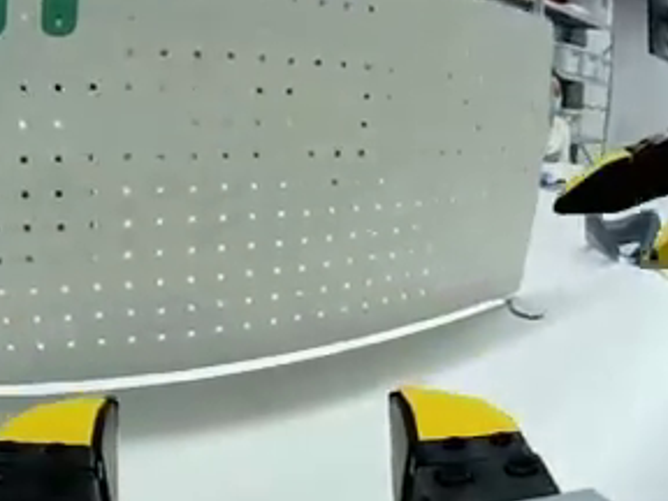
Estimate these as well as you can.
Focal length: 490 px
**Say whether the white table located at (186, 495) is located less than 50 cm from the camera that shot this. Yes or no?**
yes

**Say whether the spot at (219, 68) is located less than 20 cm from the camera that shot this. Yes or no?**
no

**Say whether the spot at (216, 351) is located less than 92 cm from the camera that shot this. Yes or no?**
yes

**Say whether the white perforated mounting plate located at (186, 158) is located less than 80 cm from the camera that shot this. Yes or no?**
yes

